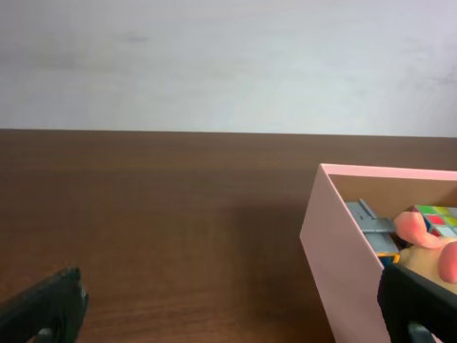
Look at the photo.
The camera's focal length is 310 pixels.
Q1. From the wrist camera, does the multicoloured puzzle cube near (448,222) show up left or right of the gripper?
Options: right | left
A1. right

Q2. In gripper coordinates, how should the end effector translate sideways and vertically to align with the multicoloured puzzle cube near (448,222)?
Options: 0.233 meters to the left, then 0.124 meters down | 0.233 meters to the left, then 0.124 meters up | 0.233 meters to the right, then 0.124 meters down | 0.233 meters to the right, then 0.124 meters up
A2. 0.233 meters to the right, then 0.124 meters down

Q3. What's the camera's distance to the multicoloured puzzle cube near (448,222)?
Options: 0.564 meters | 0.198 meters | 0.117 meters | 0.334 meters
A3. 0.334 meters

